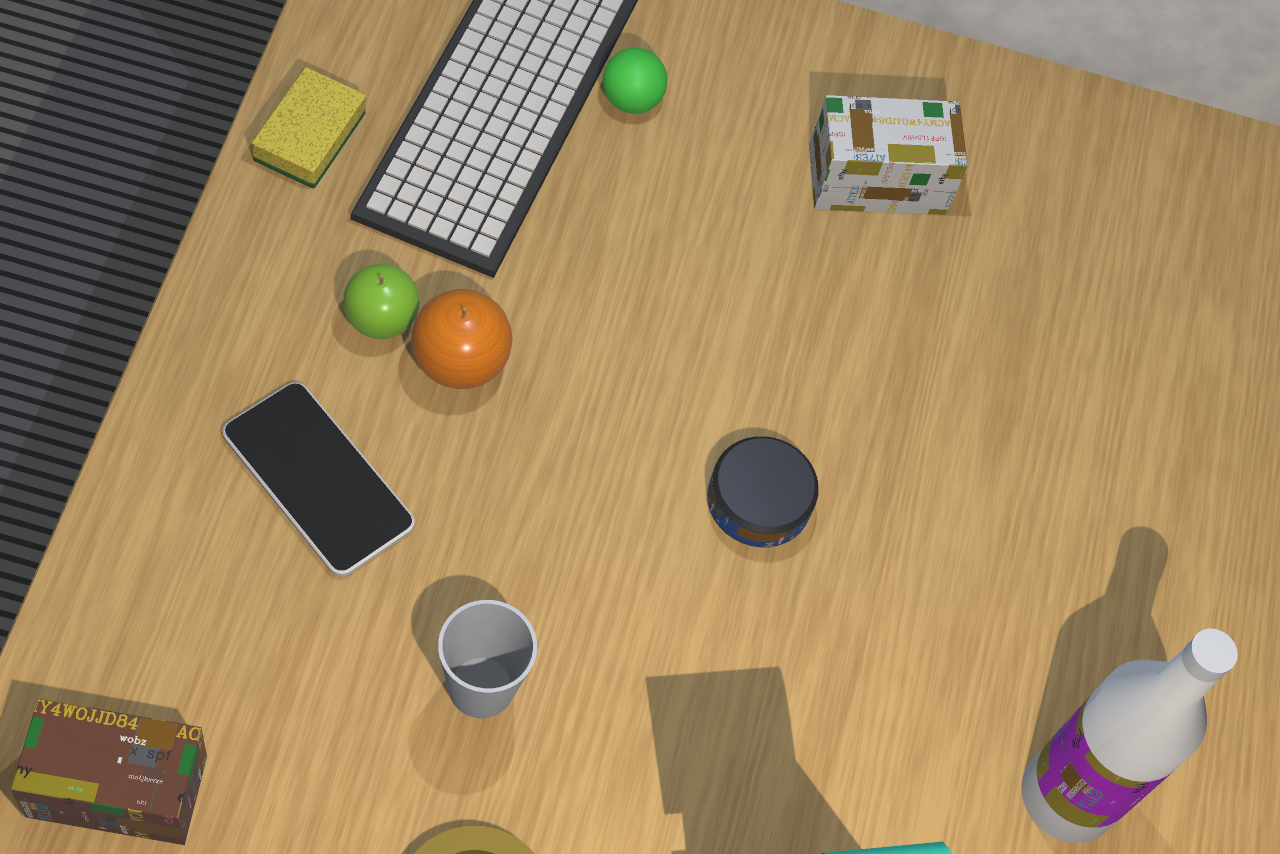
[INFO] width across the sponge at pixel (308, 127): 0.2 feet
[INFO] the box at pixel (110, 771) aperture needed: 0.3 feet
[INFO] the bottle at pixel (1124, 740) z distance from camera: 4.6 feet
[INFO] length estimate for the sponge at pixel (308, 127): 0.3 feet
